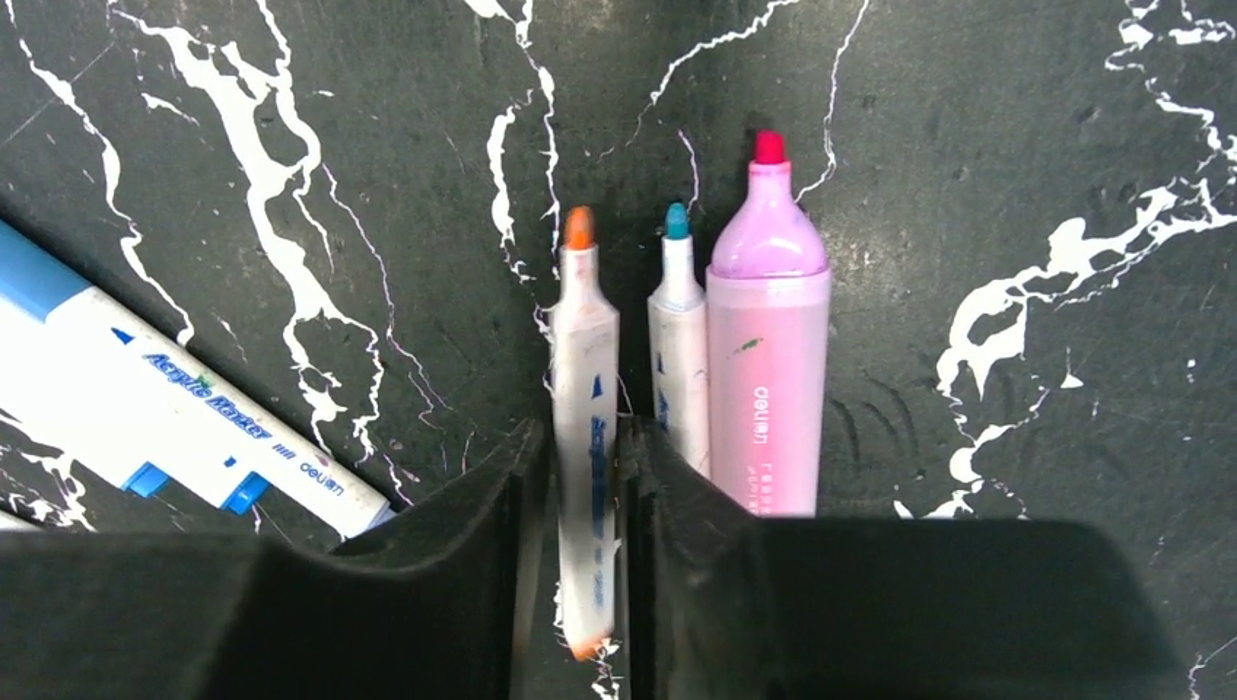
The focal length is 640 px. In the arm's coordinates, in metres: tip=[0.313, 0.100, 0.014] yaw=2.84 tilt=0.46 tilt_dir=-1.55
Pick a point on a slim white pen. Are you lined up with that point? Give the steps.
Slim white pen: pixel (676, 302)
Where the gripper would land: (584, 429)
Error right in the picture ≈ 0.020 m
Error up in the picture ≈ 0.036 m
Picture right, in the arm's axes = (cos(yaw), sin(yaw)) = (cos(2.84), sin(2.84)) = (-0.955, 0.297)
Picture up, in the arm's axes = (-sin(yaw), cos(yaw)) = (-0.297, -0.955)
Move = error right × picture right + error up × picture up = 0.020 × (-0.955, 0.297) + 0.036 × (-0.297, -0.955) = (-0.030, -0.028) m
Goal = tip + move = (0.313, 0.100) + (-0.030, -0.028) = (0.283, 0.072) m
Length of the move = √((-0.030)² + (-0.028)²) = 0.041 m
Lined up (within 0.02 m)? 0.041 ≥ 0.02, so no
